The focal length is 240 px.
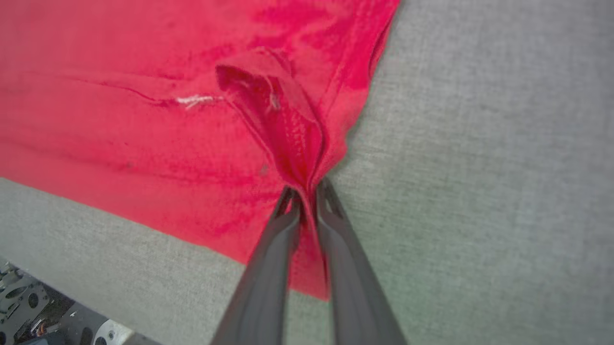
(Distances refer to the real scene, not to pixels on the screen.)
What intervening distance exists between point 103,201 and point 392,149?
6.17 inches

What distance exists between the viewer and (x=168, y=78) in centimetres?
12.4

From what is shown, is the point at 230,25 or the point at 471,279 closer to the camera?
the point at 471,279

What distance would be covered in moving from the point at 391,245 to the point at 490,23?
0.360 feet

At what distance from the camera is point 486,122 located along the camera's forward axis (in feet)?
0.324

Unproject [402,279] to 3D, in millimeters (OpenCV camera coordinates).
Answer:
(43, 48, 102)

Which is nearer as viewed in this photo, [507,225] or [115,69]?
[507,225]

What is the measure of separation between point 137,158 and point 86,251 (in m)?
0.070

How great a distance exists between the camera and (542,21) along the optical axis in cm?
9.9

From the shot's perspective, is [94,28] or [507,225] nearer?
[507,225]

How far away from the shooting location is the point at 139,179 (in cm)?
12.3

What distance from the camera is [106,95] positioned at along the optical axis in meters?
0.128

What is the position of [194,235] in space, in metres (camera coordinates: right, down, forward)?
(-0.056, 0.033, 0.118)

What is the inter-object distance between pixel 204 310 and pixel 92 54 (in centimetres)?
16.2

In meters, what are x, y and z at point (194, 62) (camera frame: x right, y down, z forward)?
(-0.058, -0.056, 0.121)

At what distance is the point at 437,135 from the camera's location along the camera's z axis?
10.1 centimetres

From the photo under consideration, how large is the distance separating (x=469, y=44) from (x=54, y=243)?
259mm

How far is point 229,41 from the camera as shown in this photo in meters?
0.117

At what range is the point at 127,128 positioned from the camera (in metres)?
0.125

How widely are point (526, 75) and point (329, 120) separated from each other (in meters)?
0.088

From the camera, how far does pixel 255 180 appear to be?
0.111 metres
